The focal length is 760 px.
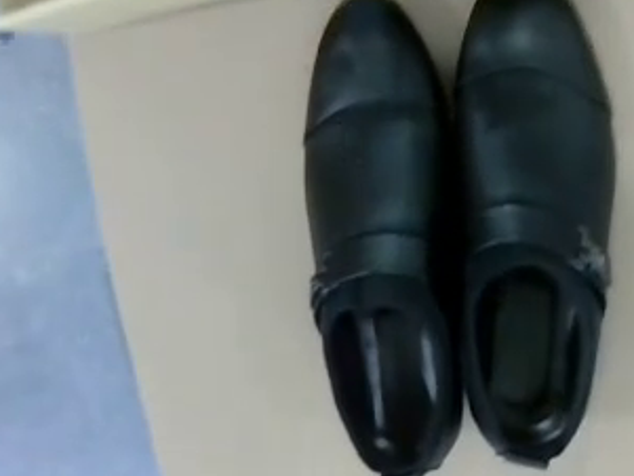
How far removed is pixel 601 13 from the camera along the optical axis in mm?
413

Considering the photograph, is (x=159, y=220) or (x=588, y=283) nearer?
(x=588, y=283)

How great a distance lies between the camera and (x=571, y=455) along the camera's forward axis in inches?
18.45

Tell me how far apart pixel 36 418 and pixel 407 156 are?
5.281 ft

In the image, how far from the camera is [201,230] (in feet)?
1.64

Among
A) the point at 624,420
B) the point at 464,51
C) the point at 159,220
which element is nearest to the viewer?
the point at 464,51

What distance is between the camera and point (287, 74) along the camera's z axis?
46.7 centimetres

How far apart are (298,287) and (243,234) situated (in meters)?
0.05

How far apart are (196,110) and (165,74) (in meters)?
0.03

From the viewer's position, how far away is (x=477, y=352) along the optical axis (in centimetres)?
38.3

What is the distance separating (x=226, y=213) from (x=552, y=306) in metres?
0.22

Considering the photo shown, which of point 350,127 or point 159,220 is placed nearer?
point 350,127

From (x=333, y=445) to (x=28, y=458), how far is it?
1.54m

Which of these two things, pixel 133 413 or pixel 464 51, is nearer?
pixel 464 51

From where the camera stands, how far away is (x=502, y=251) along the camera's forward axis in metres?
0.36

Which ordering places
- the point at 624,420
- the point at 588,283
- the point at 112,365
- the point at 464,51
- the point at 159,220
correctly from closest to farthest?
the point at 588,283 < the point at 464,51 < the point at 624,420 < the point at 159,220 < the point at 112,365

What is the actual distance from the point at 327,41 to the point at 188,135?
118 mm

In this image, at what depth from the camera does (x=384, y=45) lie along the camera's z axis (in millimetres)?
412

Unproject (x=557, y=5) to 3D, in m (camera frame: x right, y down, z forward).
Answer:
(0.127, -0.129, 0.390)

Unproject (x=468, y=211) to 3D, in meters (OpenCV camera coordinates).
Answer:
(0.077, -0.014, 0.388)

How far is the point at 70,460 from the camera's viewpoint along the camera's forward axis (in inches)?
69.11

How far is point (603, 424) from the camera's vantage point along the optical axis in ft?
1.51

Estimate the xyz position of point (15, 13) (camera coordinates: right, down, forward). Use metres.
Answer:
(-0.157, -0.119, 0.369)
